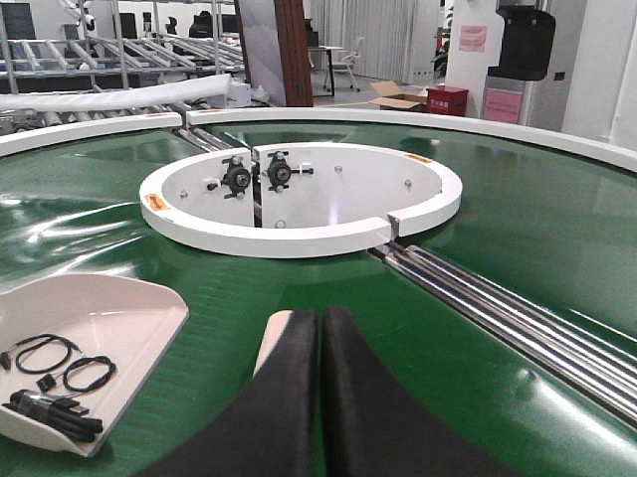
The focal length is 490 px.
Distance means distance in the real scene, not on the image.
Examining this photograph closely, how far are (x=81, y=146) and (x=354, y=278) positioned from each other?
1003mm

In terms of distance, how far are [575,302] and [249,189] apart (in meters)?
0.77

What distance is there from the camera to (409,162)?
1140 mm

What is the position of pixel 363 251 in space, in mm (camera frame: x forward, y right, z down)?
(769, 72, 44)

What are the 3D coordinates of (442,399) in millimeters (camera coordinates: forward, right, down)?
(475, 119, 169)

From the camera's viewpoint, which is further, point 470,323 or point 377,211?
point 377,211

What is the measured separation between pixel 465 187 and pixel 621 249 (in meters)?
0.35

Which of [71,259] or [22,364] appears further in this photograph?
[71,259]

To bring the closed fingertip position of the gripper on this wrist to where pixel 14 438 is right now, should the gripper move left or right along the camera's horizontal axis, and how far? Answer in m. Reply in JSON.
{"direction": "left", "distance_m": 0.241}

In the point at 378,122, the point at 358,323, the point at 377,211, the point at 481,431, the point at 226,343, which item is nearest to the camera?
the point at 481,431

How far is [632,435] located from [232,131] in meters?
1.37

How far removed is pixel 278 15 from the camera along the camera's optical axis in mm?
2007

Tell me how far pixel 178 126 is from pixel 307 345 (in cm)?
159.7

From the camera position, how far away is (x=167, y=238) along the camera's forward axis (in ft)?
2.63

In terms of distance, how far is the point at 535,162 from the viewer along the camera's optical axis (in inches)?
50.12

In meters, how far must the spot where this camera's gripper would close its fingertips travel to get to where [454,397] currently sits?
0.41

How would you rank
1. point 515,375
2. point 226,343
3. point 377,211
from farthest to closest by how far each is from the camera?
point 377,211 → point 226,343 → point 515,375

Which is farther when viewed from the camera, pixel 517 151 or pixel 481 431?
pixel 517 151

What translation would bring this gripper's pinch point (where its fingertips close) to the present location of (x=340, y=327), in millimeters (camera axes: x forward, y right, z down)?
(-12, 5, -7)

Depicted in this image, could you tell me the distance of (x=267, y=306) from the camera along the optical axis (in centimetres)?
62.3

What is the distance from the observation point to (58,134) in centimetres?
135.4

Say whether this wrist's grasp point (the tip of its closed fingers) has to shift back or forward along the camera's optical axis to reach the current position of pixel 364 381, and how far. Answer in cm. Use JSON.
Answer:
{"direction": "back", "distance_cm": 3.4}

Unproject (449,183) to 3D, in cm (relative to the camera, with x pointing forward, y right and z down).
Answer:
(96.5, 25.7, -7.9)

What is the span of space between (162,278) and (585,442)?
52.5 cm

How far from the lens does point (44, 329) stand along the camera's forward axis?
56.1 cm

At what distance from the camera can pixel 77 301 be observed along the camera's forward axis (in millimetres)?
587

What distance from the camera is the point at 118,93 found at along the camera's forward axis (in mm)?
2017
